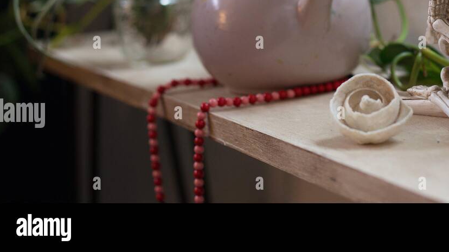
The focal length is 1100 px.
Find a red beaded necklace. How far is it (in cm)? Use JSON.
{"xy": [203, 122], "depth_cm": 70.6}
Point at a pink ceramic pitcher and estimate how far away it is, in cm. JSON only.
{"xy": [280, 2], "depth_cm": 71.0}
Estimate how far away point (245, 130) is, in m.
0.669
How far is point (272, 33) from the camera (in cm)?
70.7
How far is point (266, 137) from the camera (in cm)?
65.2
